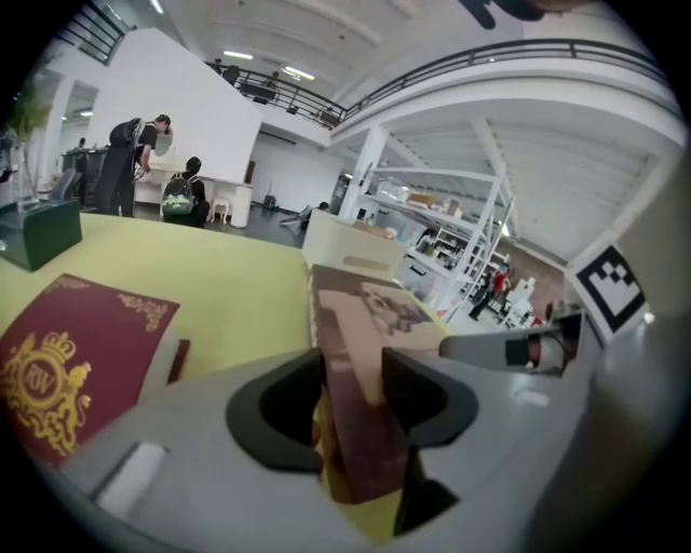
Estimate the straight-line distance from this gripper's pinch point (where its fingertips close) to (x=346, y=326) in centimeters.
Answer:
4.1

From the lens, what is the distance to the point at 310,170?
4.963m

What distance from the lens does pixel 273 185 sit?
4735 mm

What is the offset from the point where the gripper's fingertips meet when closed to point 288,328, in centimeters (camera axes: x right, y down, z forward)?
(-8.3, 2.2, 8.3)

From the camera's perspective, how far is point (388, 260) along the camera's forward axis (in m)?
0.345

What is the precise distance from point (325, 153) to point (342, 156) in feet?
2.138

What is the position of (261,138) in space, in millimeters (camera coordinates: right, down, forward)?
(-2610, -3962, 3795)

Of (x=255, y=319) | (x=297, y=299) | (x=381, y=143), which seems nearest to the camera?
(x=255, y=319)

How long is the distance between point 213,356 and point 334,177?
6.362m

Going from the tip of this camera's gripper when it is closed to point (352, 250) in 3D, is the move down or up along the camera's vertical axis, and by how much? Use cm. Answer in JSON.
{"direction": "up", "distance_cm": 8.9}

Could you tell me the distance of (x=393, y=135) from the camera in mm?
2647

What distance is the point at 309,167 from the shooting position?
4.911 metres

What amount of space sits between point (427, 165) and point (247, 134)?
382.4 cm

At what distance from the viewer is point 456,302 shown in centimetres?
163.7

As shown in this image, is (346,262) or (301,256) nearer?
(346,262)

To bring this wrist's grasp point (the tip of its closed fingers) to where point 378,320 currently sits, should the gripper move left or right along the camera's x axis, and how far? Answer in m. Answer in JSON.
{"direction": "right", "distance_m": 0.027}

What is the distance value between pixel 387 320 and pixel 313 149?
20.026 ft

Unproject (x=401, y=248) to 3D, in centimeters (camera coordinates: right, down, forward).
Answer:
(11.6, -4.5, 34.5)

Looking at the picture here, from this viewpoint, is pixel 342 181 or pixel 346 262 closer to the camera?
pixel 346 262

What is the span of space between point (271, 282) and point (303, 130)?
489.3 cm

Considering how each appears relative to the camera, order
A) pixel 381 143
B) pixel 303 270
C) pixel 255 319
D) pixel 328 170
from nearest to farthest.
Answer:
pixel 255 319 < pixel 303 270 < pixel 381 143 < pixel 328 170

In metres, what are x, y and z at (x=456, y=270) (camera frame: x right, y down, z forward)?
(0.878, 0.009, 1.184)

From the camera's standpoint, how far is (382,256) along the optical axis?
33.1 centimetres

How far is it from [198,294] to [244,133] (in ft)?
11.063

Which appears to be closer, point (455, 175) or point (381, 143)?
point (455, 175)

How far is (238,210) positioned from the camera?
7.535 feet

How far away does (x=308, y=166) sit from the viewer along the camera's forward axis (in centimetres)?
487.9
